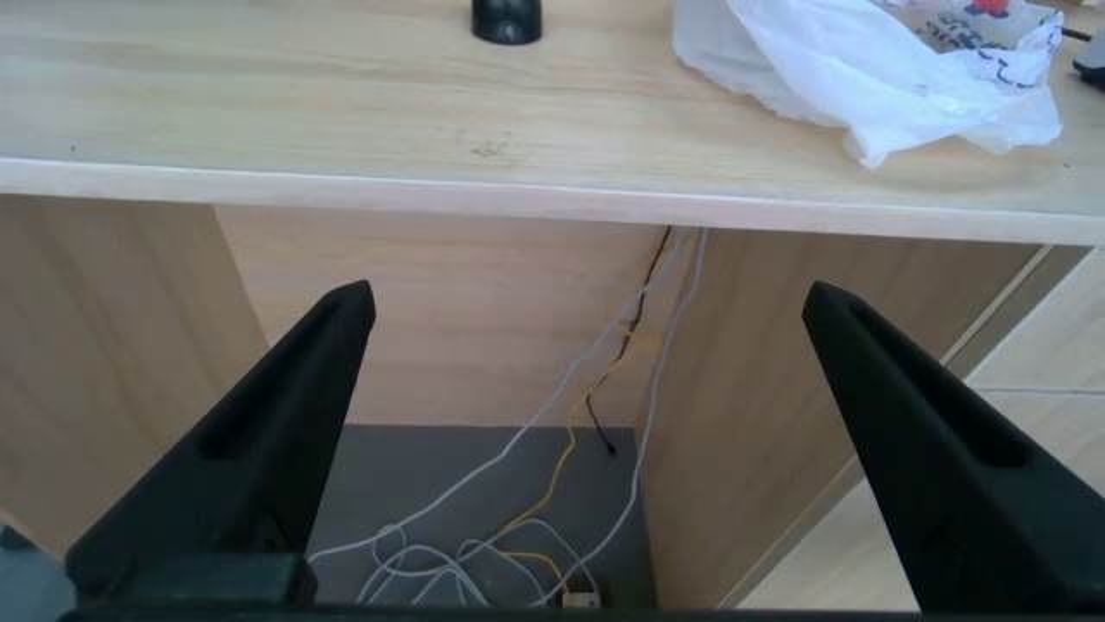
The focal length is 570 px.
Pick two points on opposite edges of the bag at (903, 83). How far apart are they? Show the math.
Real span ≈ 20.9 cm
Endpoints: (719, 83), (1047, 83)
Apparent span = 1047 − 719 = 328 px
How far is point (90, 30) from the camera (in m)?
0.340
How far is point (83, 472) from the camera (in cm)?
59.0
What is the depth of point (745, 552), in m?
0.708
